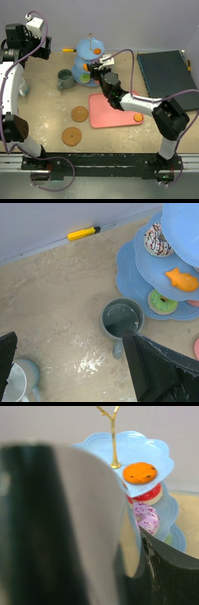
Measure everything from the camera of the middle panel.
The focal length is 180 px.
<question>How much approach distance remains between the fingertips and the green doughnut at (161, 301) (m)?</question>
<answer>It's 0.200 m.</answer>
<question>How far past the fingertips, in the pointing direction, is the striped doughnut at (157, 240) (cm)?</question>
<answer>Around 24.0 cm to go.</answer>
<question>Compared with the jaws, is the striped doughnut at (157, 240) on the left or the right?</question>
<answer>Right, that's it.</answer>
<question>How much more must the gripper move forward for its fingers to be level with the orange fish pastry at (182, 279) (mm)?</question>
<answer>185 mm ahead.</answer>
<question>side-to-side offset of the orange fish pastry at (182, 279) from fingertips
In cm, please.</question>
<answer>For the orange fish pastry at (182, 279): 20.3 cm right.</answer>
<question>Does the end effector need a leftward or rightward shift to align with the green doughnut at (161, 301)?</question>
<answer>Confirmed: right.</answer>
